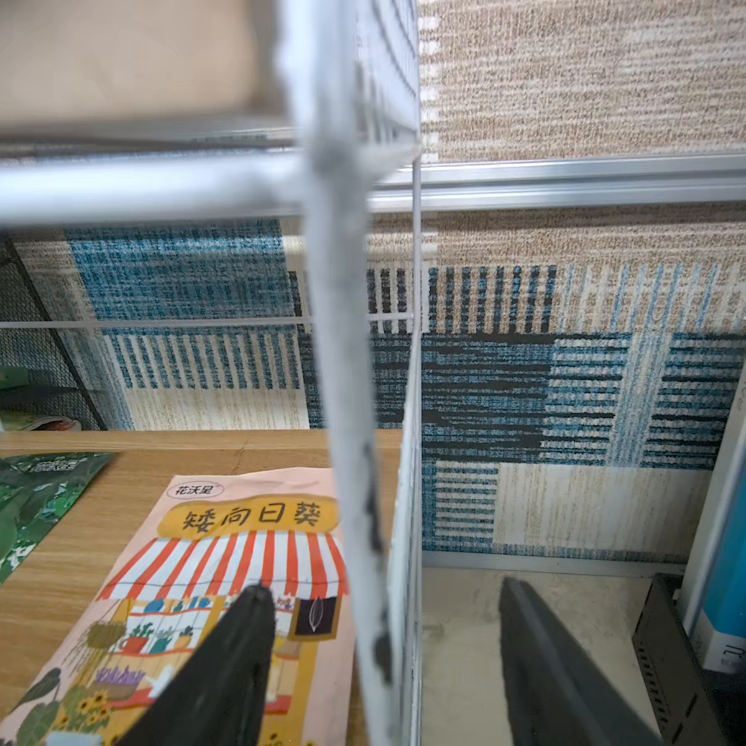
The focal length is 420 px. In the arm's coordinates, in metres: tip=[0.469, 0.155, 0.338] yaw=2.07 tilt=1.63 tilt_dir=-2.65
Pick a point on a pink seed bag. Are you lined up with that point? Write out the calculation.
Pink seed bag: at (214, 556)
Going straight down, the gripper lands: below the picture
Gap right in the picture ≈ -0.081 m
Gap up in the picture ≈ 0.074 m
Picture right, in the arm's axes = (cos(yaw), sin(yaw)) = (cos(2.07), sin(2.07)) = (-0.479, 0.878)
Picture up, in the arm's axes = (-sin(yaw), cos(yaw)) = (-0.878, -0.479)
Move = gap right · picture right + gap up · picture up = -0.081 · (-0.479, 0.878) + 0.074 · (-0.878, -0.479) = (-0.026, -0.107) m
Target = tip + move = (0.469, 0.155) + (-0.026, -0.107) = (0.443, 0.048) m
Length of the move = √((-0.026)² + (-0.107)²) = 0.110 m
Lined up (within 0.02 m)? 0.110 ≥ 0.02, so no
